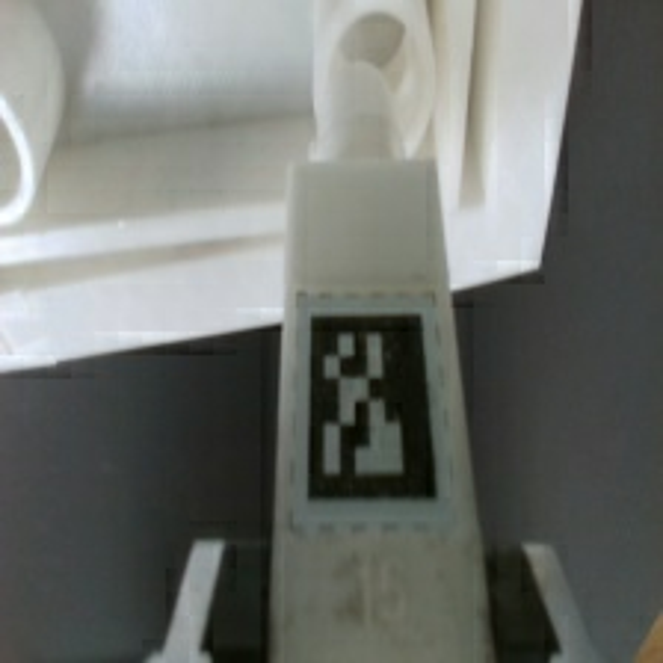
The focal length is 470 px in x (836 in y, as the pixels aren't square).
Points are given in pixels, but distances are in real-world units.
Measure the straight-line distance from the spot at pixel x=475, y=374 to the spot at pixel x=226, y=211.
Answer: ~0.131 metres.
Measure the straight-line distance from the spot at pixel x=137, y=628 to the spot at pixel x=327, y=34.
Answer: ~0.308 metres.
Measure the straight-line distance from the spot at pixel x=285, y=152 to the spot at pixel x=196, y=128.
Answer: ~0.033 metres.
